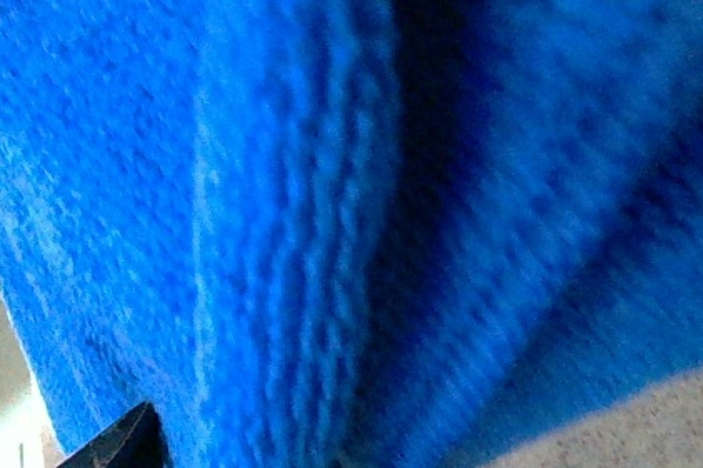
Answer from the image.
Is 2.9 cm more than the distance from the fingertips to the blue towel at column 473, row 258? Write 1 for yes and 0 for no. 0
